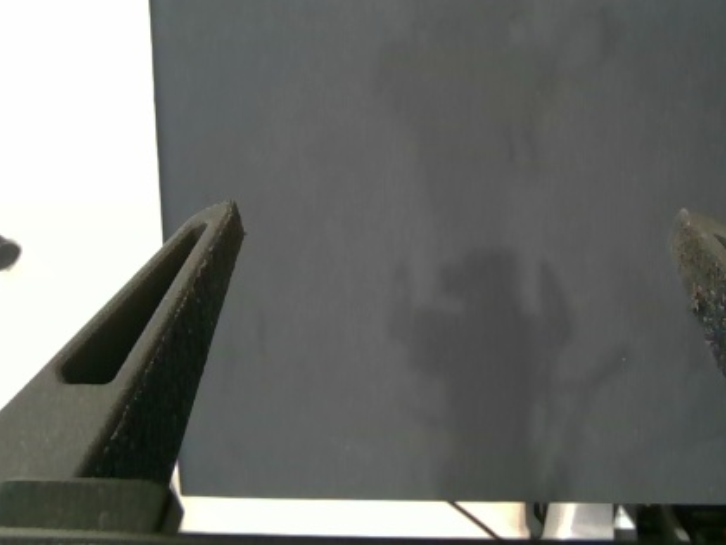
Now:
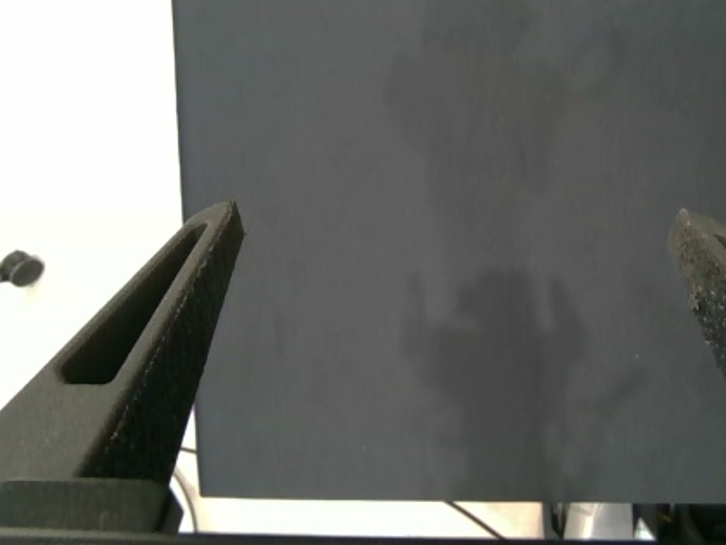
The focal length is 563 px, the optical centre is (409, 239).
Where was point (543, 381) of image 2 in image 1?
[529, 380]
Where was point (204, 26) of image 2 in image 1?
[187, 11]
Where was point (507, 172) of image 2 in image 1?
[496, 168]
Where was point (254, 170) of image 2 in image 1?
[238, 161]
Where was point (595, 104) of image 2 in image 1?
[587, 101]
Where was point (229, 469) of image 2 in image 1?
[210, 467]
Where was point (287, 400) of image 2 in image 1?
[270, 396]
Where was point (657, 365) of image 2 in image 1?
[643, 366]
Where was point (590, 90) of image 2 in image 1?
[582, 86]
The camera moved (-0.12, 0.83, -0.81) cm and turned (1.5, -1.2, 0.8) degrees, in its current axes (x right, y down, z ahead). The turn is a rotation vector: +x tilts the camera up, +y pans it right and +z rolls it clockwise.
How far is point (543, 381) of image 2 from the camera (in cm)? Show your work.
In image 1: (529, 380)
Lens distortion: small
Without the rotation = (529, 380) rotated by (-1.5, 1.2, -0.8) degrees = (544, 395)
Parallax in y = 395 − 381 = 14 px
Pixels from centre = 395 − 239 = 156 px
Depth = (focal length × move down − pixels from centre × move ahead) ÷ parallax = (563 × 0.83 − 156 × (-0.81)) ÷ 14 = (467.29 − (-126.36)) ÷ 14 = 593.65 ÷ 14 = 42.4 cm
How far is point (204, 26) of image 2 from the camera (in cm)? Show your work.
In image 1: (187, 11)
Lens distortion: small
Without the rotation = (187, 11) rotated by (-1.5, 1.2, -0.8) degrees = (200, 33)
Parallax in y = 33 − 26 = 7 px, too small to triangulate
Depth ≈ 45.8 cm
